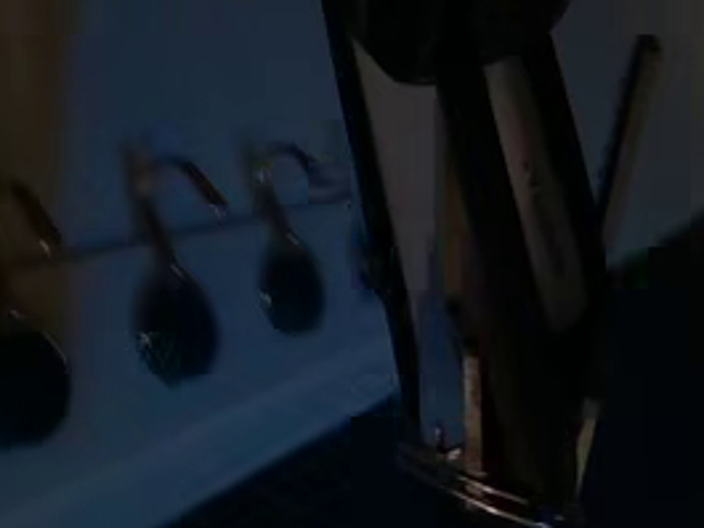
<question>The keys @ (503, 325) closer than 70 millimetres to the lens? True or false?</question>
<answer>False.</answer>
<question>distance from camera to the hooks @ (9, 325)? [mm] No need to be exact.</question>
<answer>~207 millimetres.</answer>
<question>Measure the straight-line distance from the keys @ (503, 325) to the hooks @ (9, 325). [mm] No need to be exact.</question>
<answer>~126 millimetres.</answer>
